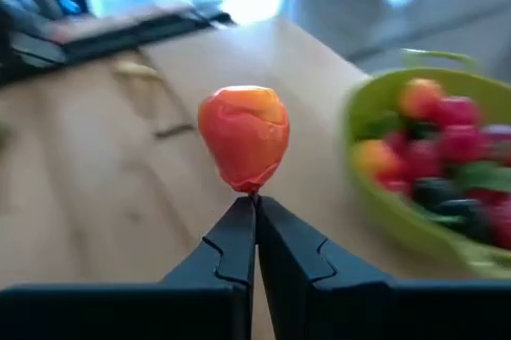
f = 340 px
the orange-red fruit at (423, 92) span across: 0.025 m
depth to the orange-red fruit at (423, 92): 0.239 m
the produce basket at (509, 106) observed depth: 0.239 m
